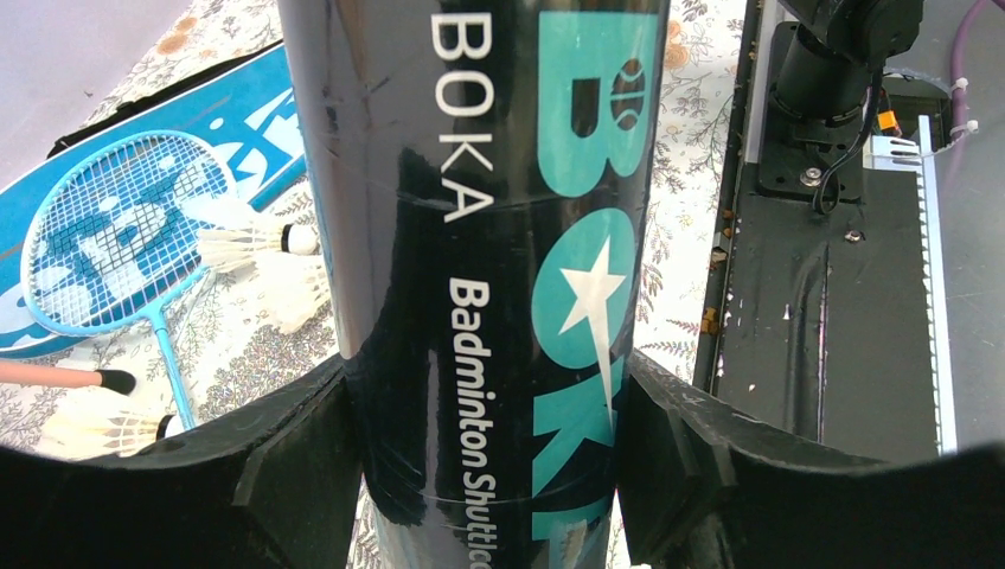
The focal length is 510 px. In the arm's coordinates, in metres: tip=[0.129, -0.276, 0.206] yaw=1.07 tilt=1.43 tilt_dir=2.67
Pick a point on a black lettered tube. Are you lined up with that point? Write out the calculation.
Black lettered tube: at (475, 101)
Spot straight below the gripper: (497, 354)
Offset right in the image ≈ 0.015 m (measured parallel to the ground, though from here the point appears left of the landing spot)
Offset up in the image ≈ -0.008 m (measured parallel to the ground, though from here the point appears above the landing spot)
Image right, in the arm's axes = (cos(yaw), sin(yaw)) = (cos(1.07), sin(1.07)) = (0.480, 0.877)
Image up, in the arm's axes = (-sin(yaw), cos(yaw)) = (-0.877, 0.480)
Move = offset right × image right + offset up × image up = 0.015 × (0.480, 0.877) + (-0.008) × (-0.877, 0.480) = (0.014, 0.009) m
New position = tip + move = (0.129, -0.276) + (0.014, 0.009) = (0.143, -0.267) m
Length of the move = √(0.014² + 0.009²) = 0.017 m
Lined up (within 0.02 m)? 0.017 < 0.02, so yes
